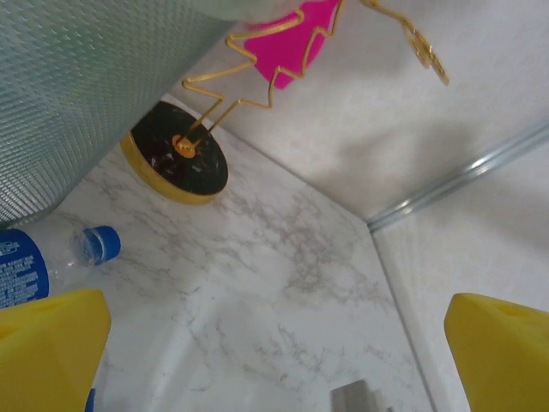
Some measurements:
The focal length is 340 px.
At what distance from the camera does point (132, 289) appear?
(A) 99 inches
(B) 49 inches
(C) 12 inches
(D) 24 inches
C
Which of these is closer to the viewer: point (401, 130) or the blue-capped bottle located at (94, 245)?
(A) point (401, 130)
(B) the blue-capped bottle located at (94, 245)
B
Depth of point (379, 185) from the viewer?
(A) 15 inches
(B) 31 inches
B
